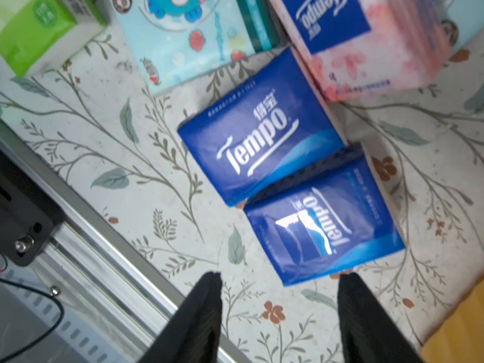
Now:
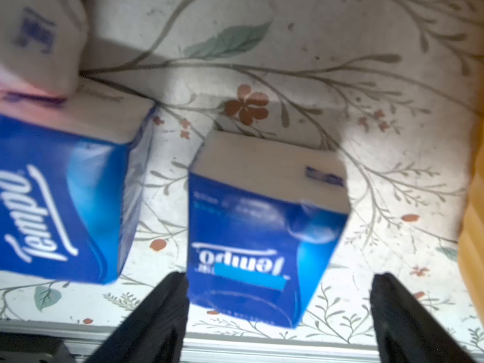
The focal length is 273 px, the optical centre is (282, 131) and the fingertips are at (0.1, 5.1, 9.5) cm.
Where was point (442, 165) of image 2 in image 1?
[450, 280]
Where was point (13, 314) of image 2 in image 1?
[66, 172]
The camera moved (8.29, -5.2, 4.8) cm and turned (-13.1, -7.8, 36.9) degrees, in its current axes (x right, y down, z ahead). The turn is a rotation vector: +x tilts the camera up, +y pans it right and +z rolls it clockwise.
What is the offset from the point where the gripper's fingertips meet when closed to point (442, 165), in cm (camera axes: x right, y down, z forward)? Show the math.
In image 1: (450, 280)
Lens distortion: small, but non-square pixels can throw off triangulation
Depth ≈ 11.8 cm
Right of the camera = (x - centre x) × depth / focal length = (442 - 282) × 11.8 / 273 = 6.9 cm
Down from the camera = (y - centre y) × depth / focal length = (165 - 131) × 11.8 / 273 = 1.5 cm
From the fingertips = (right, down, depth) - fingertips = (6.9, 1.5, 11.8) - (0.1, 5.1, 9.5) = (6.8, -3.6, 2.3) cm
Would closing now pinch that exact spot? no
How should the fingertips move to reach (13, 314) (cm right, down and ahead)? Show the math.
In image 1: (66, 172)
Lens distortion: small
Corrected for the turn = (66, 172) rotated by (13.1, 7.8, -36.9) degrees = (168, 208)
Parallax in x = 168 - 13 = 155 px
Pixels from centre = 168 - 282 = -114 px
Depth = (focal length × move right - pixels from centre × move ahead) / parallax = (273 × 8.29 - (-114) × 4.8) / 155 = (2263.17 - (-547.2)) / 155 = 2810.37 / 155 = 18.1 cm
Right of the camera ≈ -17.9 cm
Down from the camera ≈ 11.4 cm
From the fingertips = (right, down, depth) - fingertips = (-17.9, 11.4, 18.1) - (0.1, 5.1, 9.5) = (-18.0, 6.3, 8.6) cm
Would closing now pinch that exact spot? no
